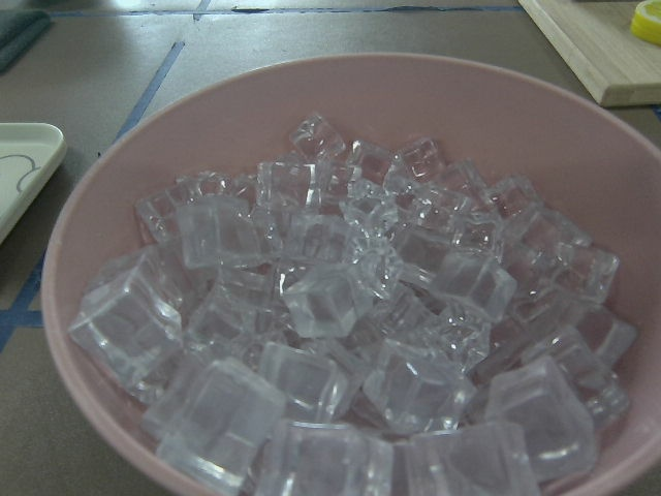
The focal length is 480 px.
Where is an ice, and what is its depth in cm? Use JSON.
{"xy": [311, 459], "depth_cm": 12.6}
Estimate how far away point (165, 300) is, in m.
0.165
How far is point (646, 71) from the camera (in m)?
0.360
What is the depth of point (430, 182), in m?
0.221
